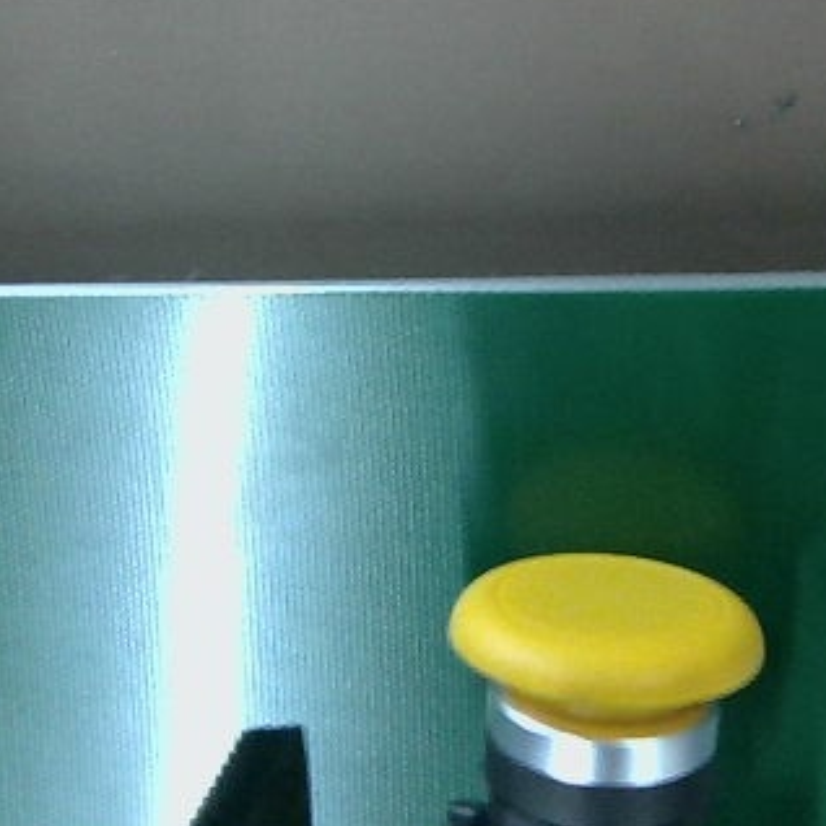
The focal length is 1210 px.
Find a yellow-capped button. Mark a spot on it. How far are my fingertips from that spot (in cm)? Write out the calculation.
Where the fingertips would meet: at (668, 749), depth ≈ 16.0 cm
Yellow-capped button: at (611, 645), depth ≈ 15.1 cm
Forward = object depth - fingertip depth = 15.1 - 16.0 = -0.9 cm
Right of the fingertips ≈ -0.8 cm
Down from the fingertips ≈ -1.6 cm
Straight-line distance = √(forward² + right² + down²) = √((-0.9)² + (-0.8)² + (-1.6)²) = 2.0 cm
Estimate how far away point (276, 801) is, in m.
0.132
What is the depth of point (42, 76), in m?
0.250
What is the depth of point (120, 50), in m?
0.248
